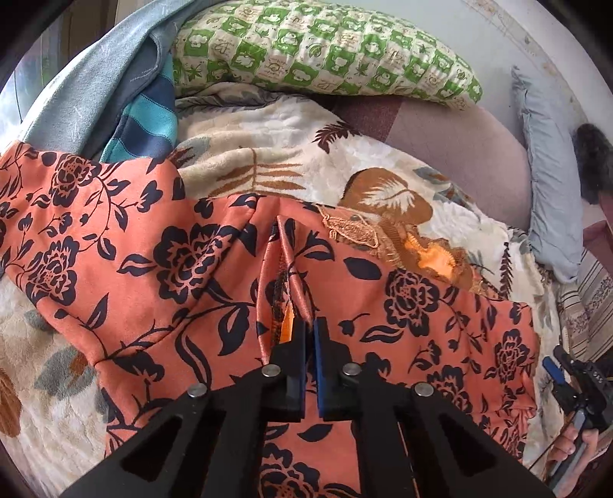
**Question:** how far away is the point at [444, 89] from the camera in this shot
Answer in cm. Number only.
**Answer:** 24.8

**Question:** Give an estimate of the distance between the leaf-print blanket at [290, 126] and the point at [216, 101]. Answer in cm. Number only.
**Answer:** 12.1

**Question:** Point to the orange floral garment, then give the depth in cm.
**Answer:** [184, 249], 15.0 cm

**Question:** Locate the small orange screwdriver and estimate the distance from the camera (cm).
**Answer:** not in frame

